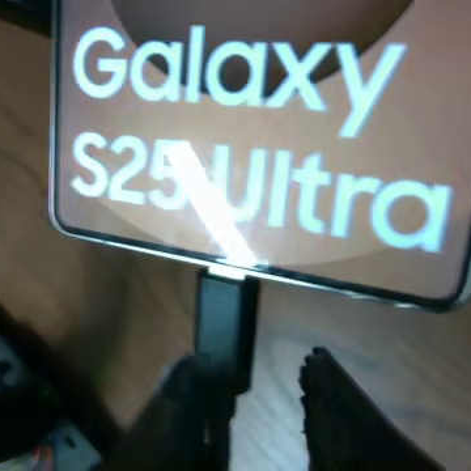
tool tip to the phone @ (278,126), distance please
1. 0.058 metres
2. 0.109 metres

1

